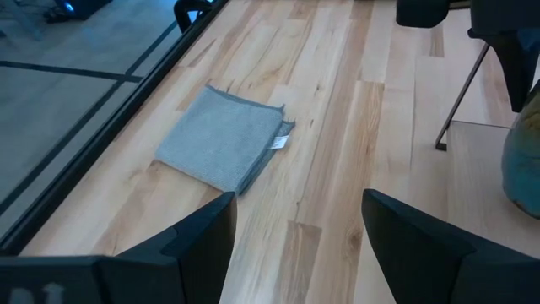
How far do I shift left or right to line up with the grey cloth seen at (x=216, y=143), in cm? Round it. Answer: 9 cm to the left
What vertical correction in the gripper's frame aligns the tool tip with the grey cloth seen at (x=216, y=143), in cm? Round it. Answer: 6 cm down
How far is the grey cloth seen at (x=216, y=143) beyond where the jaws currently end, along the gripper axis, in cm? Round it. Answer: 28 cm
